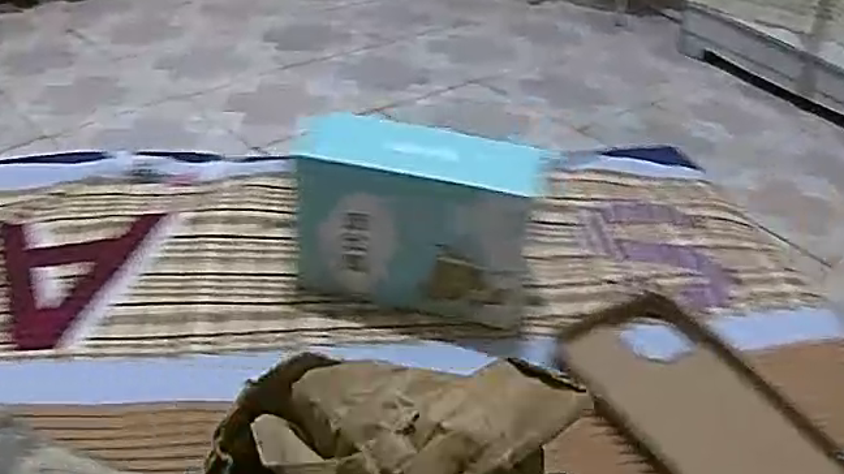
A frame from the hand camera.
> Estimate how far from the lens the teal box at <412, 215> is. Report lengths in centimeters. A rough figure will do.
34 centimeters.
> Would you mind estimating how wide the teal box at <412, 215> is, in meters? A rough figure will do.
0.10 meters.
